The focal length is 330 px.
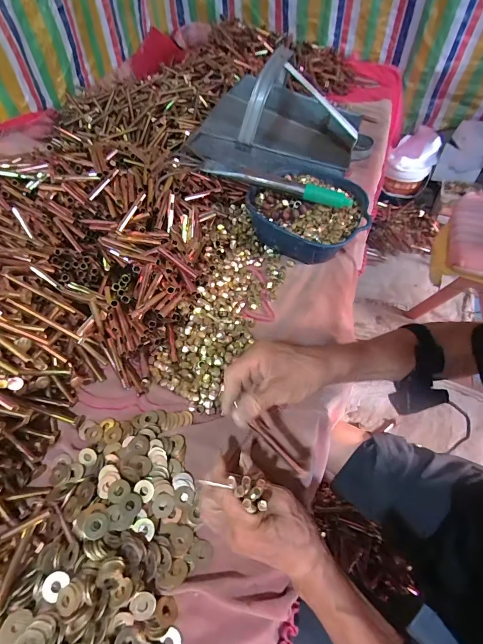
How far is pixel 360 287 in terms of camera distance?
1.257 m

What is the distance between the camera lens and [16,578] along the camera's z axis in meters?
0.356

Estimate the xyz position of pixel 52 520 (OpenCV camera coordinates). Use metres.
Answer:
(-0.223, 0.234, 0.392)

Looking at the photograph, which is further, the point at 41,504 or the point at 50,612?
the point at 41,504

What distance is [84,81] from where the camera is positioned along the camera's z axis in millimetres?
1092

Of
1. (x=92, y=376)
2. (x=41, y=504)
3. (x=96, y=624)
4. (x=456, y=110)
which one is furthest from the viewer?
(x=456, y=110)

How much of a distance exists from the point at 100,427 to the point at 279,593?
0.297 meters

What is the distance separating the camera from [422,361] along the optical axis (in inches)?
16.06

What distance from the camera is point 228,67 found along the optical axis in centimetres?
104.4

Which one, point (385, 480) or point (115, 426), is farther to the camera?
point (385, 480)

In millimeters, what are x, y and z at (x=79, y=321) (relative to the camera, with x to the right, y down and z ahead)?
(-248, 0, 508)

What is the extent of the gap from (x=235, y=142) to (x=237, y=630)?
31.22 inches

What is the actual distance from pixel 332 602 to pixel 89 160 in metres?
0.752

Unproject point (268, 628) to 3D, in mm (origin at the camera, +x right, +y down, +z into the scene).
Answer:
(27, 309, 334)

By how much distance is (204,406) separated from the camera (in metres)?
0.462

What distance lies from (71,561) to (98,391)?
0.694 ft

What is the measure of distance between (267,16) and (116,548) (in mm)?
1684

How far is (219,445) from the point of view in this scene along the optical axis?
437mm

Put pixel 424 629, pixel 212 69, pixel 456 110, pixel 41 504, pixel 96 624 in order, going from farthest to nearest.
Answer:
pixel 456 110 > pixel 212 69 > pixel 41 504 > pixel 96 624 > pixel 424 629

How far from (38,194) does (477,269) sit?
40.60 inches

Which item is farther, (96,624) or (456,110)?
(456,110)

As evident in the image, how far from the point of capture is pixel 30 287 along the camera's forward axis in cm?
46.9

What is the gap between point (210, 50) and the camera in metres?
1.081
